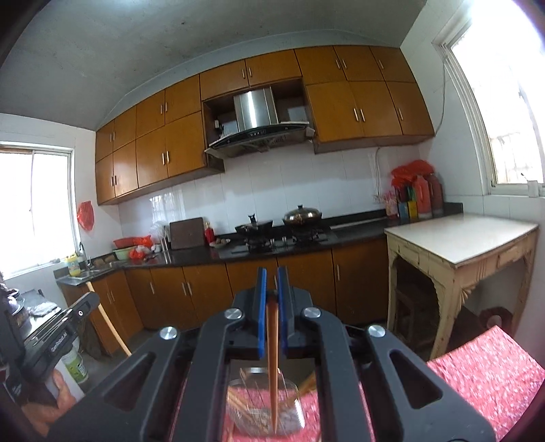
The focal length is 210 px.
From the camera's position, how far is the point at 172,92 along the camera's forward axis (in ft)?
5.068

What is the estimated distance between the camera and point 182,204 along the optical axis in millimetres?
2032

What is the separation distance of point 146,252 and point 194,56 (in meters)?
2.093

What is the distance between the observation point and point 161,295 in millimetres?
1545

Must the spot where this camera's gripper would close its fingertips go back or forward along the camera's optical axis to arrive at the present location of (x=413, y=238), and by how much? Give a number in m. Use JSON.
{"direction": "forward", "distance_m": 0.745}

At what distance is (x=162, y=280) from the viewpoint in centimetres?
152.2

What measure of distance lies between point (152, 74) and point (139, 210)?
5.189 feet

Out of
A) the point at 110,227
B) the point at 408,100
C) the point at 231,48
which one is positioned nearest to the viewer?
the point at 408,100

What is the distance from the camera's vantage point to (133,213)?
2161 millimetres

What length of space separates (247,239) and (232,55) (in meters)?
1.691

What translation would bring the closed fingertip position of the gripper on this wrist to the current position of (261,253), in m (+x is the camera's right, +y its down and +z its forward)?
(-0.068, 0.177, 1.266)

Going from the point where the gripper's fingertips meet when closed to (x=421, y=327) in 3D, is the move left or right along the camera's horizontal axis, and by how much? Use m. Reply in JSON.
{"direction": "right", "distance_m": 0.871}

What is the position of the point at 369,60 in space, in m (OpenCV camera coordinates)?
(0.859, -1.424, 1.270)

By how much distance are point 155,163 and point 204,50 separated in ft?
3.969

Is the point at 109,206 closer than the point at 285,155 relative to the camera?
No

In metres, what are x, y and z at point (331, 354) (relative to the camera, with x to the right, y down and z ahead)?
(0.019, 0.042, 0.055)

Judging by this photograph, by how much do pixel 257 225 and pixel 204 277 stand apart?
0.555m

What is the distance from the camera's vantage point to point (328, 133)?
1.412 meters

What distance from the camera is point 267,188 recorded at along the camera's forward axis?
1884 mm

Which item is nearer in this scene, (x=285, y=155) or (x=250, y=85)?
(x=250, y=85)

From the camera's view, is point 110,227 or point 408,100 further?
point 110,227

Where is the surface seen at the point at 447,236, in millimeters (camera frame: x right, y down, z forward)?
(850, 68, 745)

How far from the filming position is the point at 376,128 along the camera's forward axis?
1.355 metres

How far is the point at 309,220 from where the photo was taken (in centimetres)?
151.2

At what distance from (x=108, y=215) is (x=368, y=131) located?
288.2 cm

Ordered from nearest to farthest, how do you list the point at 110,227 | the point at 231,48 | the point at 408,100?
the point at 408,100 → the point at 231,48 → the point at 110,227

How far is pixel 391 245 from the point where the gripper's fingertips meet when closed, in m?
1.258
